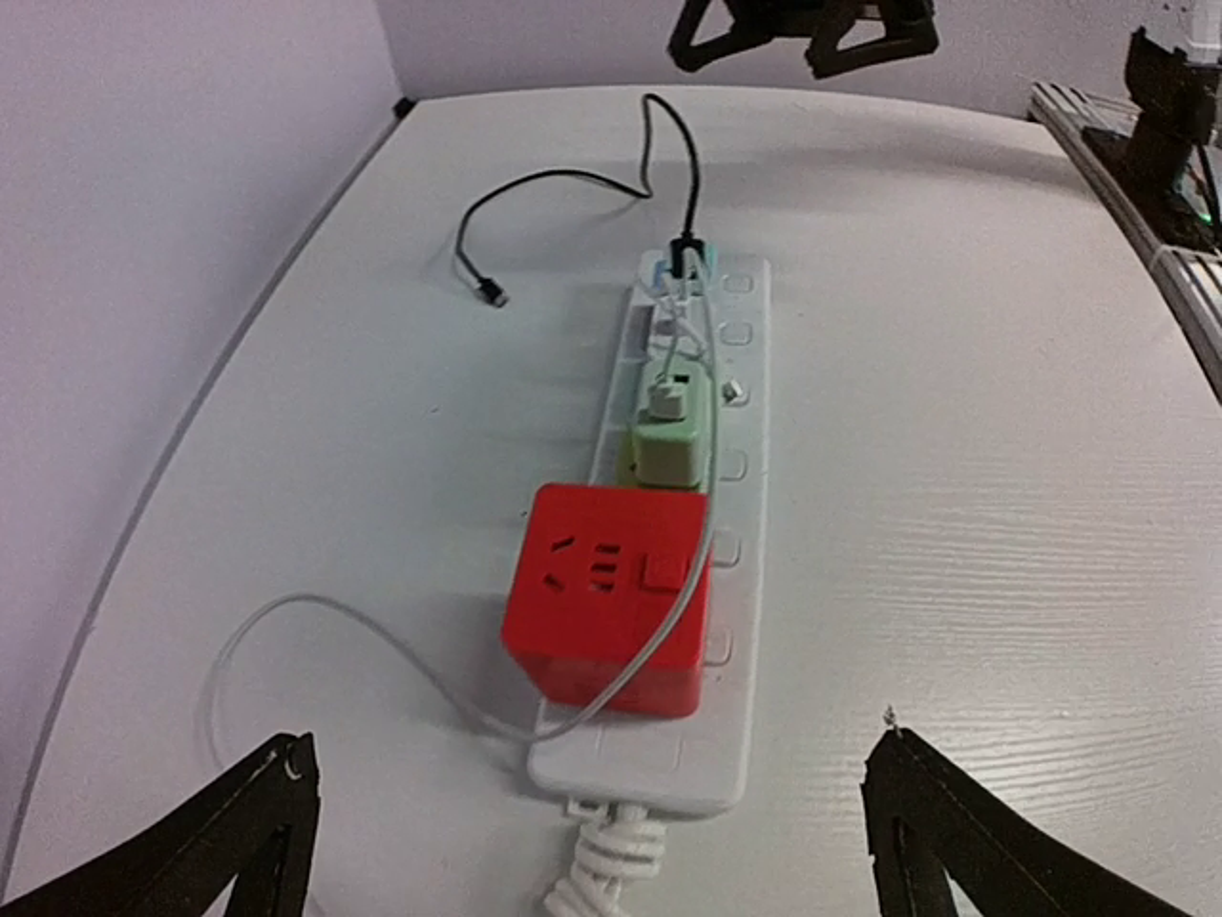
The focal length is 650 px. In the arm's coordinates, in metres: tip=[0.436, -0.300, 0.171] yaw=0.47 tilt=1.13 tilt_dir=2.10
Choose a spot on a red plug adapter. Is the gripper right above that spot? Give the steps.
Red plug adapter: at (608, 553)
Where the gripper would land: (648, 847)
Offset right in the picture ≈ -0.005 m
Offset up in the picture ≈ 0.082 m
Picture right, in the arm's axes = (cos(yaw), sin(yaw)) = (cos(0.47), sin(0.47)) = (0.892, 0.453)
Picture up, in the arm's axes = (-sin(yaw), cos(yaw)) = (-0.453, 0.892)
Move = offset right × picture right + offset up × picture up = -0.005 × (0.892, 0.453) + 0.082 × (-0.453, 0.892) = (-0.042, 0.071) m
Target = tip + move = (0.436, -0.300) + (-0.042, 0.071) = (0.394, -0.229) m
Length of the move = √((-0.042)² + 0.071²) = 0.082 m
Lined up (within 0.02 m)? 0.082 ≥ 0.02, so no
